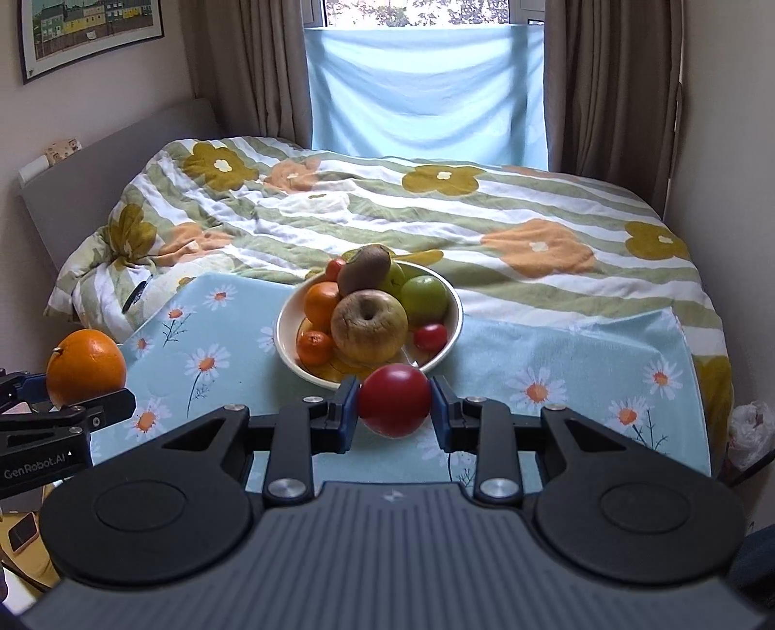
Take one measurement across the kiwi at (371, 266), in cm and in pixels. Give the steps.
Real size ~ 5.5 cm
Edge pixels: (338, 273), (392, 263)
Size in pixels = sqrt((392 - 338)**2 + (273 - 263)**2) = 55 px
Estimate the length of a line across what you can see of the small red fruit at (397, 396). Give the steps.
Real size ~ 2.8 cm
Edge pixels: (368, 426), (422, 373)
Size in pixels = sqrt((422 - 368)**2 + (426 - 373)**2) = 76 px
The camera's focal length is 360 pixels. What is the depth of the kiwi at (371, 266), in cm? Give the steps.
Depth = focal length * real size / size in pixels = 360 * 5.5 / 55 = 36.0 cm
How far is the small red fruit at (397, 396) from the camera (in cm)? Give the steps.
Depth = focal length * real size / size in pixels = 360 * 2.8 / 76 = 13.3 cm
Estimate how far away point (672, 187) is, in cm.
102.8
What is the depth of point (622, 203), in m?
1.013
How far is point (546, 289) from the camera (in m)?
0.704
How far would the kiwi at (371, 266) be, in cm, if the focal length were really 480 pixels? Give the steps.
Depth = focal length * real size / size in pixels = 480 * 5.5 / 55 = 48.0 cm
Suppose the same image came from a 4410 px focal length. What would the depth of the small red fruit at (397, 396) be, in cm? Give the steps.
Depth = focal length * real size / size in pixels = 4410 * 2.8 / 76 = 162.5 cm
